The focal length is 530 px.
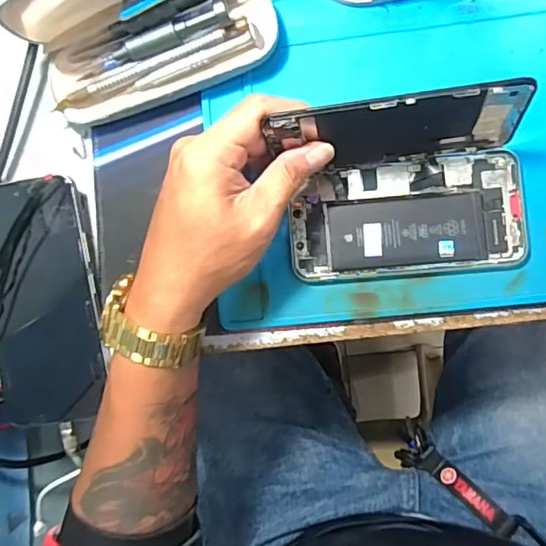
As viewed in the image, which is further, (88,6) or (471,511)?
(471,511)

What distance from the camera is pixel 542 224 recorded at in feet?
1.08

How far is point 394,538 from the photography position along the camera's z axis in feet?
1.36

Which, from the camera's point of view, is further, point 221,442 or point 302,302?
point 221,442

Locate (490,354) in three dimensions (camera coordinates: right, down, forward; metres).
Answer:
(0.207, 0.077, 0.496)

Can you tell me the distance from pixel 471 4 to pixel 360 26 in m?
0.07

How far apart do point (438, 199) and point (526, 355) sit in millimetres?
227

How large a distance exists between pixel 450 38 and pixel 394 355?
788 mm

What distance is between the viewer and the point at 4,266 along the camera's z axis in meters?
0.42

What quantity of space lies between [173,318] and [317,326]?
0.340ft

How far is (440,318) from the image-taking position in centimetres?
34.4

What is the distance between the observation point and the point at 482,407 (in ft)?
1.63

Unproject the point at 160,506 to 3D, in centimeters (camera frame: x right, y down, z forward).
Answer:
(-6.8, 14.2, 33.8)

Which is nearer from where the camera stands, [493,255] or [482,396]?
[493,255]

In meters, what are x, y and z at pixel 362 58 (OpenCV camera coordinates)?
(0.060, -0.144, 0.340)

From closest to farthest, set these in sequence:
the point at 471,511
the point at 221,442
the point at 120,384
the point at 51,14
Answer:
the point at 120,384 < the point at 51,14 < the point at 471,511 < the point at 221,442

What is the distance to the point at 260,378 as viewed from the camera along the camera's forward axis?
0.57 metres

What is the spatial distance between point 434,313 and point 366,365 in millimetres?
739

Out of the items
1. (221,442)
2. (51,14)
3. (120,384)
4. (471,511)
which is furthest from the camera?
(221,442)

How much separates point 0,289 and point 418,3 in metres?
0.37

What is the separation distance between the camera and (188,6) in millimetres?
335

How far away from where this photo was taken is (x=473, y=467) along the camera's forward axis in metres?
0.49

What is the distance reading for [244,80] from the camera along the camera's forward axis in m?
0.36
